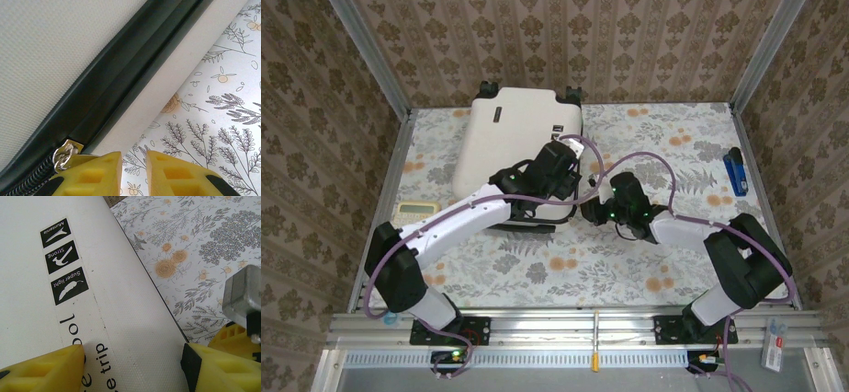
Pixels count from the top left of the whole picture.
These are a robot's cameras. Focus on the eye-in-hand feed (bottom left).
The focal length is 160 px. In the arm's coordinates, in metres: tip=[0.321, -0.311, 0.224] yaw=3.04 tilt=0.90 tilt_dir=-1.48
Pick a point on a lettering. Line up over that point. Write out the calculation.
Lettering: pixel (101, 358)
Spot straight below the gripper: (141, 354)
Offset right in the image ≈ -0.028 m
Offset up in the image ≈ -0.003 m
Image right, in the arm's axes = (cos(yaw), sin(yaw)) = (cos(3.04), sin(3.04)) = (-0.995, 0.101)
Image up, in the arm's axes = (-sin(yaw), cos(yaw)) = (-0.101, -0.995)
Move = offset right · image right + offset up · image up = -0.028 · (-0.995, 0.101) + (-0.003) · (-0.101, -0.995) = (0.028, 0.000) m
Target = tip + move = (0.321, -0.311) + (0.028, 0.000) = (0.349, -0.311) m
Length of the move = √(0.028² + 0.000²) = 0.028 m
Lined up before moving (within 0.02 m)? 0.028 ≥ 0.02, so no
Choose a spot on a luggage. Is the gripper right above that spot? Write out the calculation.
Luggage: pixel (134, 302)
Spot straight below the gripper: (141, 354)
Offset right in the image ≈ -0.003 m
Offset up in the image ≈ 0.039 m
Image right, in the arm's axes = (cos(yaw), sin(yaw)) = (cos(3.04), sin(3.04)) = (-0.995, 0.101)
Image up, in the arm's axes = (-sin(yaw), cos(yaw)) = (-0.101, -0.995)
Move = offset right · image right + offset up · image up = -0.003 · (-0.995, 0.101) + 0.039 · (-0.101, -0.995) = (-0.001, -0.039) m
Target = tip + move = (0.321, -0.311) + (-0.001, -0.039) = (0.320, -0.350) m
Length of the move = √((-0.001)² + (-0.039)²) = 0.039 m
Lined up (within 0.02 m)? 0.039 ≥ 0.02, so no
